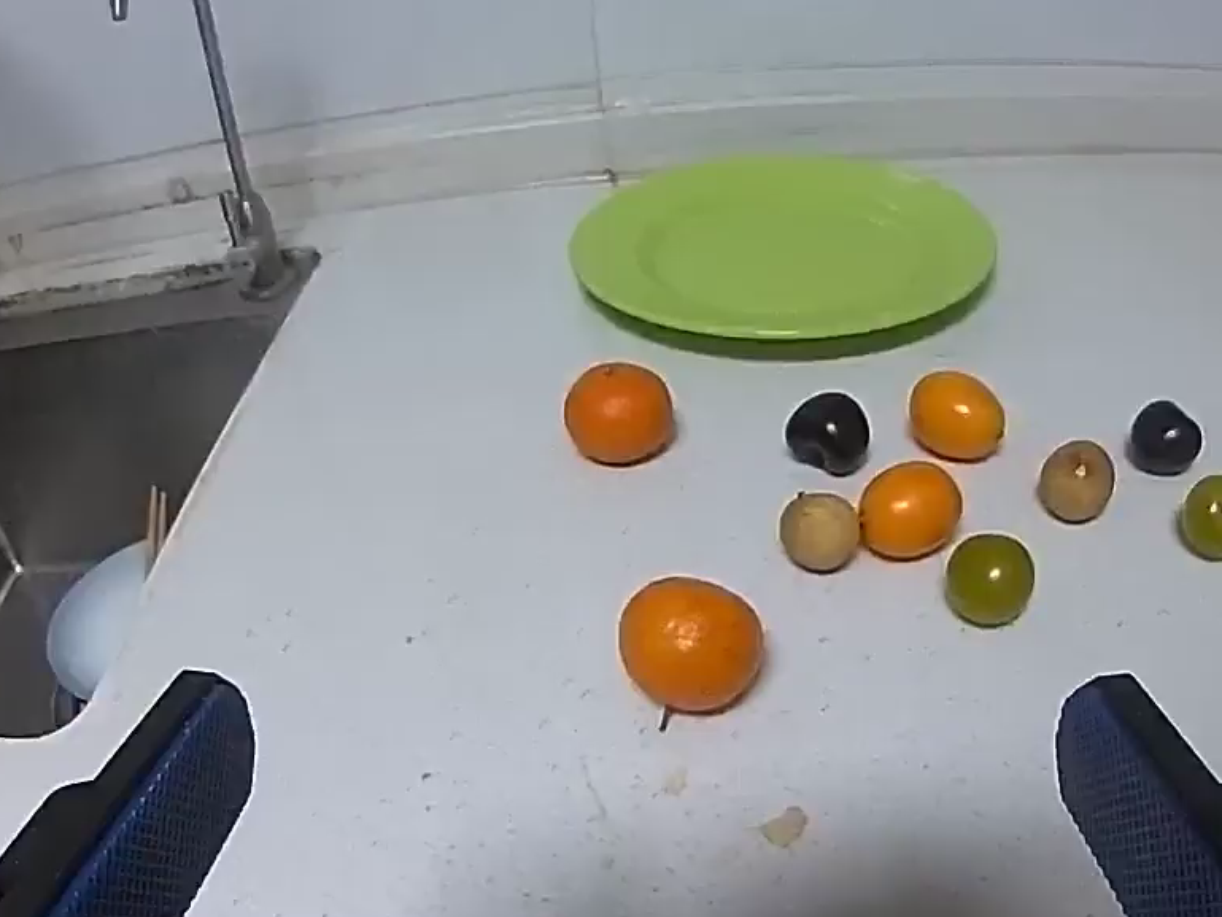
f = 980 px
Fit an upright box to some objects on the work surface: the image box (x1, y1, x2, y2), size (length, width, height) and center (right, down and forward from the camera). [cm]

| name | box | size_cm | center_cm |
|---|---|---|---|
| small orange fruit | [618, 577, 764, 714] | [3.8, 2.5, 3.5] | [2.2, 5.7, 26.8] |
| green cherry tomato | [944, 534, 1034, 628] | [2.5, 1.7, 2.3] | [11.5, 4.2, 28.2] |

